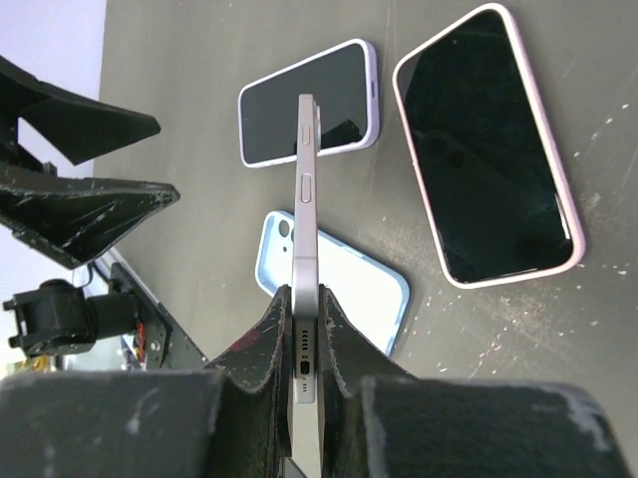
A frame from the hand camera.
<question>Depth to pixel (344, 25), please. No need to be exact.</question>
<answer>292 mm</answer>
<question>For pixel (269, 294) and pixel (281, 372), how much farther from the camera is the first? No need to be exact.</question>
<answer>283 mm</answer>
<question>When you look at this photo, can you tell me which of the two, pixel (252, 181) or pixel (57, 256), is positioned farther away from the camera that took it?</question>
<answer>Pixel (252, 181)</answer>
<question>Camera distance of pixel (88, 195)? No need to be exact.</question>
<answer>237 mm</answer>
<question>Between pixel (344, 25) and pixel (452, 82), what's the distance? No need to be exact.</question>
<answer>111 mm</answer>
